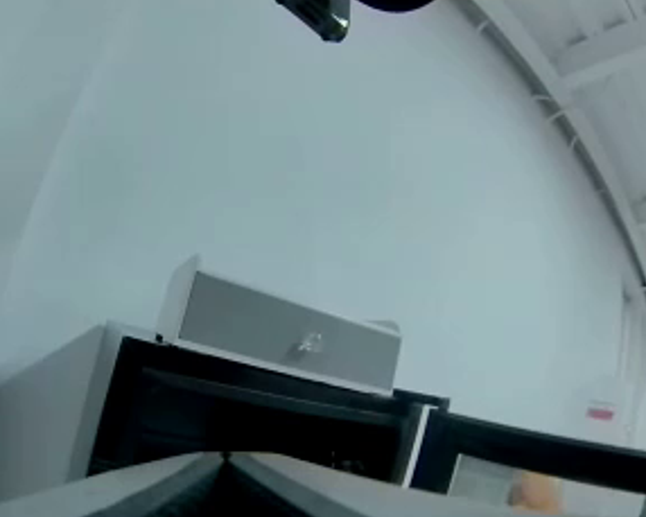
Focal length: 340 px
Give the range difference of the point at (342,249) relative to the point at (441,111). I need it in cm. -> -31.8
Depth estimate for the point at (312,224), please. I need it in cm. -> 76.4
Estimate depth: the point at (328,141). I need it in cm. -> 81.1
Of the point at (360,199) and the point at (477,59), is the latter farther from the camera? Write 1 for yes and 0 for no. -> 1
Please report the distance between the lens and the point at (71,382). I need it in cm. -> 39.4
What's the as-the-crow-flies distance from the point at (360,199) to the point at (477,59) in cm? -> 103.1
